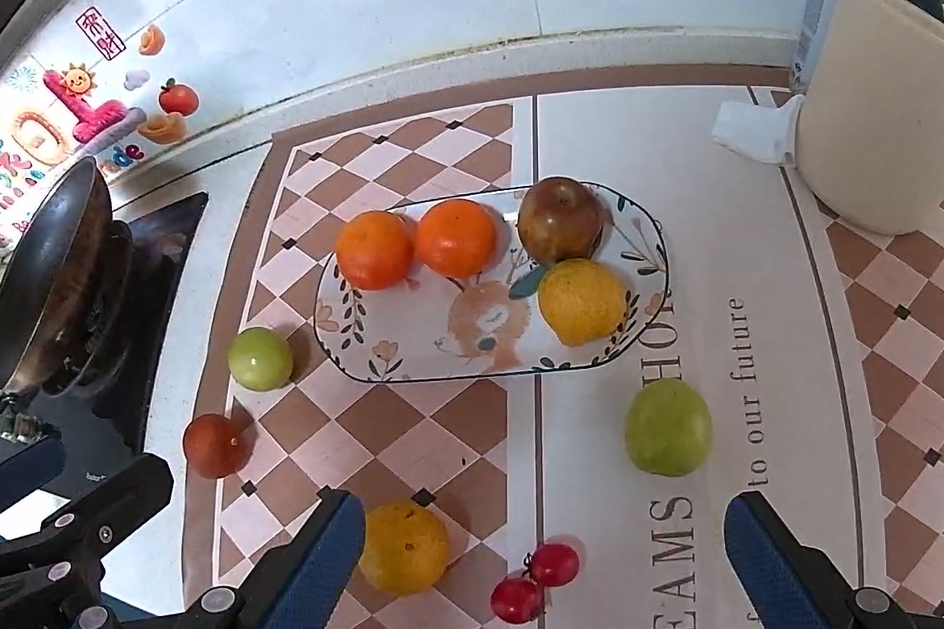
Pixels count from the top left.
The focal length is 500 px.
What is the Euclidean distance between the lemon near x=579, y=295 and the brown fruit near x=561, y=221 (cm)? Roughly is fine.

Estimated: 6 centimetres.

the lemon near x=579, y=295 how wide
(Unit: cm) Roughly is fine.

It's about 5 centimetres across.

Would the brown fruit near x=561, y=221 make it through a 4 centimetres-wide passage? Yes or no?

no

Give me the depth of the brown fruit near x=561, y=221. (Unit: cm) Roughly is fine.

33 centimetres.

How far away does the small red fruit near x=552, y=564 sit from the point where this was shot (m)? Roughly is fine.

It's 0.29 metres away.

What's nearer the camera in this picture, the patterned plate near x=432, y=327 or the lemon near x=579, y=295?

The lemon.

